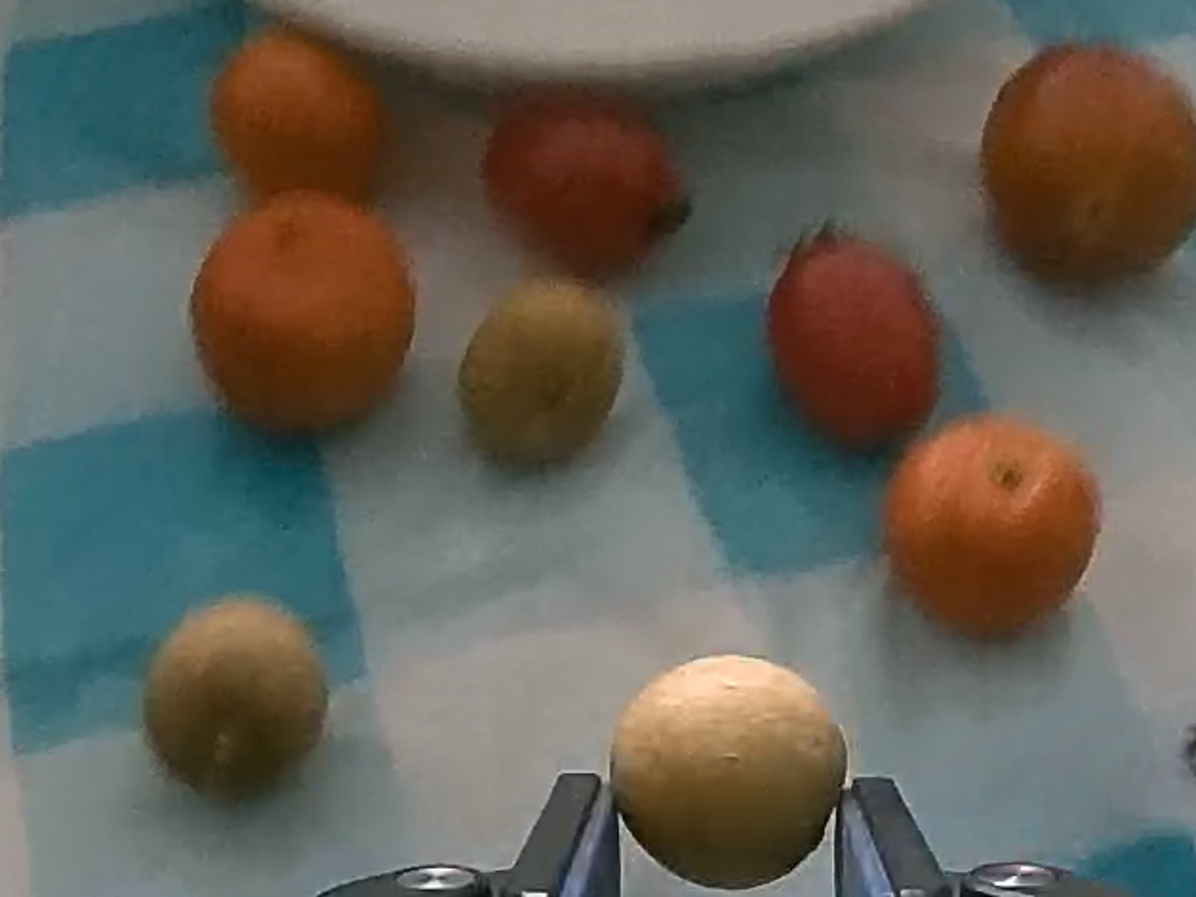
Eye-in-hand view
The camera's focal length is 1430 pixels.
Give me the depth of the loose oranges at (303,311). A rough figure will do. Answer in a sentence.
The camera depth at the loose oranges at (303,311) is 0.20 metres.
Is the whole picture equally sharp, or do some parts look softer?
Some parts look softer, with the items near the top blurrier than the one held in the gripper.
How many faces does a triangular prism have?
A triangular prism has five faces.
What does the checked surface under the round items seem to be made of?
It seems to be made of fabric, like a tablecloth.
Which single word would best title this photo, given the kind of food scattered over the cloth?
Fruit
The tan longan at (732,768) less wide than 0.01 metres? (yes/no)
No
